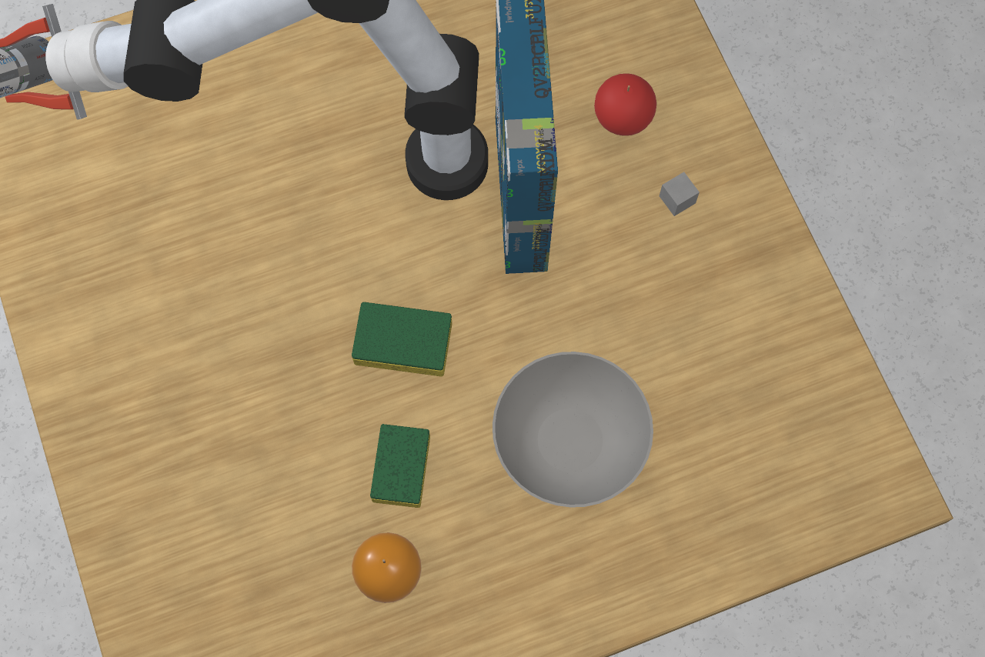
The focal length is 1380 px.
Depth of the box at (525, 135) from the viewer? I need it in m. A rough figure will do.
~1.4 m
which is nearer, the spot at pixel (920, 648) or the block at (679, 194)
The block at (679, 194)
Give me the direct distance from the box at (525, 135) to the block at (679, 194). I need it in m. A rough figure will do.
~0.3 m
Tell me how far into the scene the spot at pixel (604, 97) sits, measured from the camera. I need it in m. A rough figure will do.
~1.7 m
